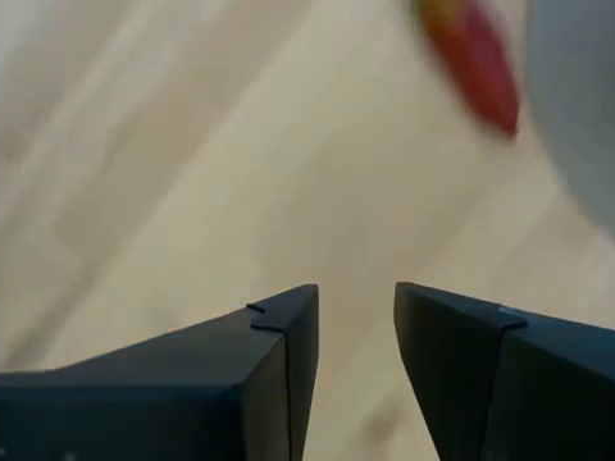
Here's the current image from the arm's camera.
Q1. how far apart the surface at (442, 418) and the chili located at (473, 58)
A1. About 10.8 inches

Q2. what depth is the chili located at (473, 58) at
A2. About 11.3 inches

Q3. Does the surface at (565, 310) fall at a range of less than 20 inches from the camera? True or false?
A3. True

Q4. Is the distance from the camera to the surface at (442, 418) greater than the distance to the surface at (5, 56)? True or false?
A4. False

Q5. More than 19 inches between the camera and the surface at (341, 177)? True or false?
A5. False

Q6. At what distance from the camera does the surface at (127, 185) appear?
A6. About 12.0 inches

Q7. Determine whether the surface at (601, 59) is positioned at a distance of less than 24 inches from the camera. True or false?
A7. True

